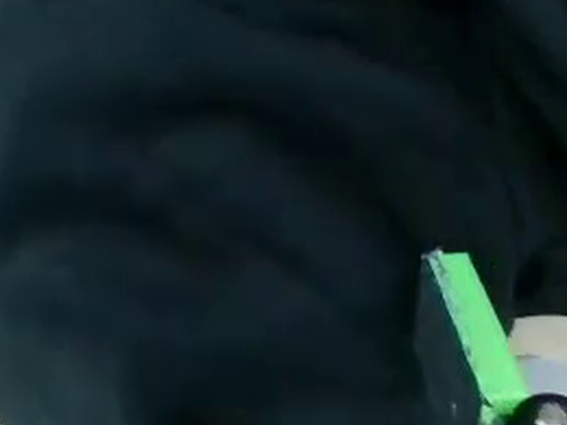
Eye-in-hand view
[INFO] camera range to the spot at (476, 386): 10.4 centimetres
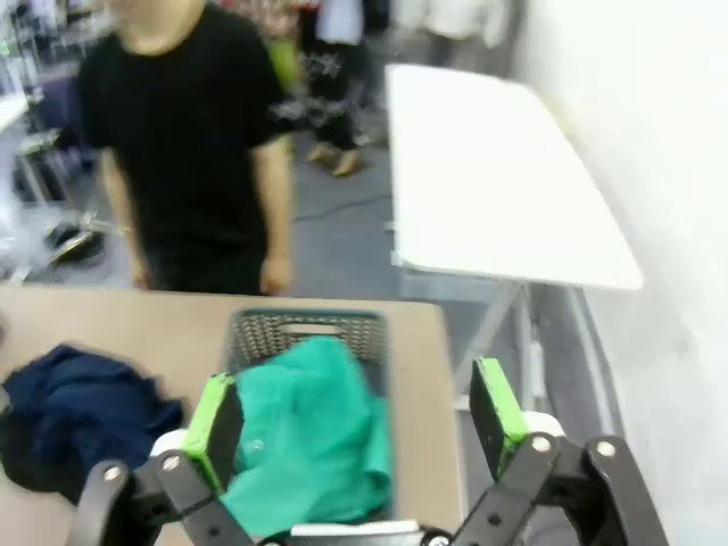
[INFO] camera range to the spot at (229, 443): 11.8 centimetres
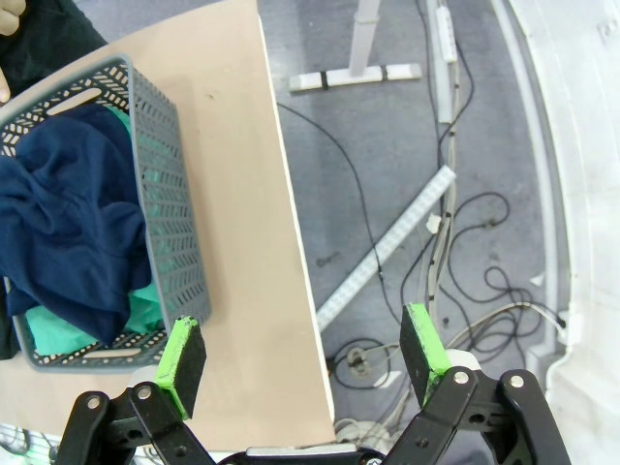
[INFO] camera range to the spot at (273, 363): 40.1 centimetres
